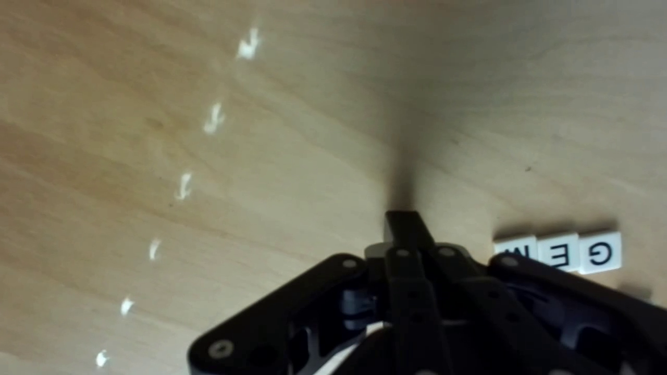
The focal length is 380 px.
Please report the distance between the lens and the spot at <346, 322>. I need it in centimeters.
12.4 cm.
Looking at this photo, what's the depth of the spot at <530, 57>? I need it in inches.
Estimated at 6.2 in.
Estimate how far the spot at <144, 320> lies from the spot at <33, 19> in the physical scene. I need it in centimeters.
Best guess: 14.3 cm.
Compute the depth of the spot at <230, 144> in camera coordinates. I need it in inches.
6.7 in, roughly.
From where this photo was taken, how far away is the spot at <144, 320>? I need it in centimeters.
About 19.3 cm from the camera.
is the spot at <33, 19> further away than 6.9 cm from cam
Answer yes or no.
yes
